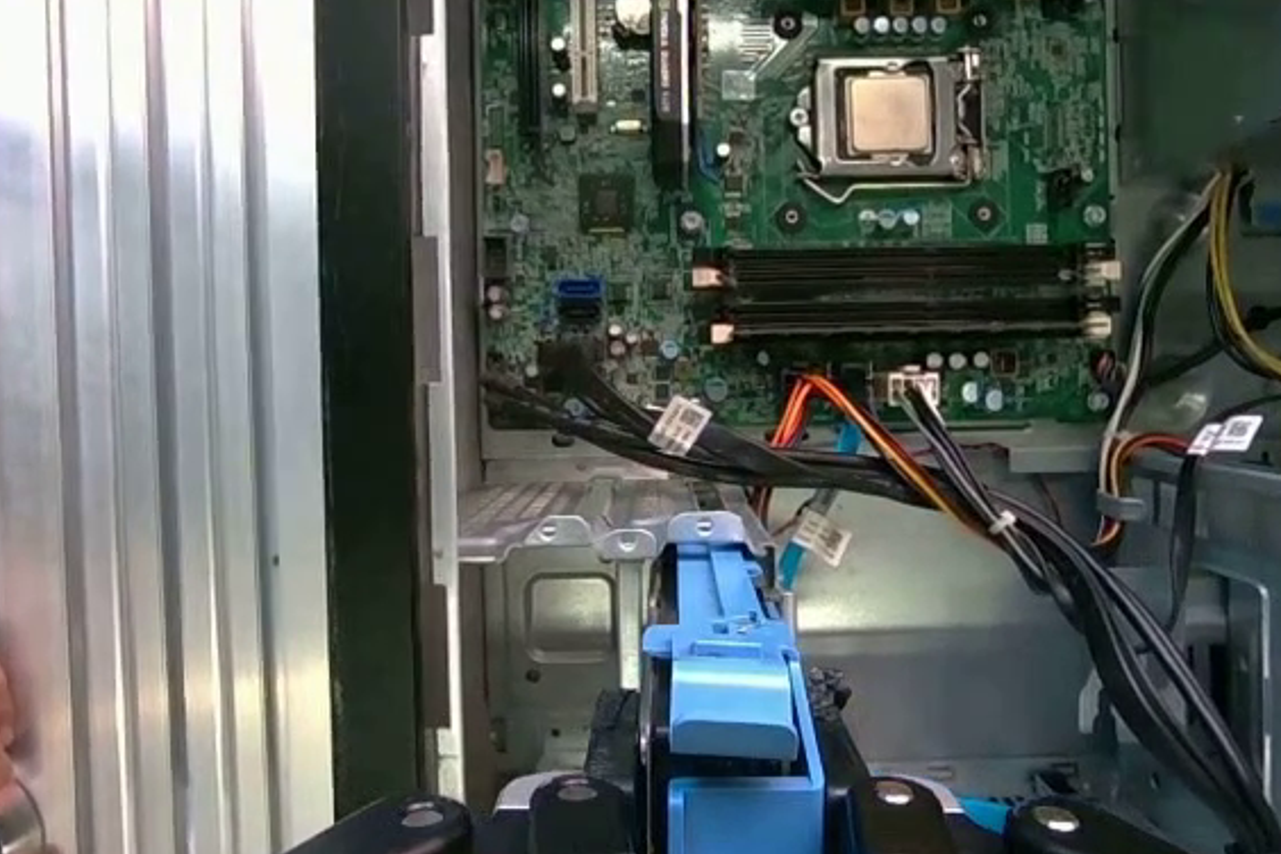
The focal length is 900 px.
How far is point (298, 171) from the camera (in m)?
0.362
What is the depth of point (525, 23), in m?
0.343
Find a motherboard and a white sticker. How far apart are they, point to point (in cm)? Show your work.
Motherboard: at (793, 62), depth ≈ 34.6 cm
White sticker: at (684, 421), depth ≈ 27.9 cm
Gap across the image ≈ 14.2 cm
Depth gap = 34.6 − 27.9 = 6.7 cm
Total distance = √(gap across the image² + depth gap²) = √(14.2² + 6.7²) = 15.7 cm
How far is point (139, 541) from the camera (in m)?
0.364
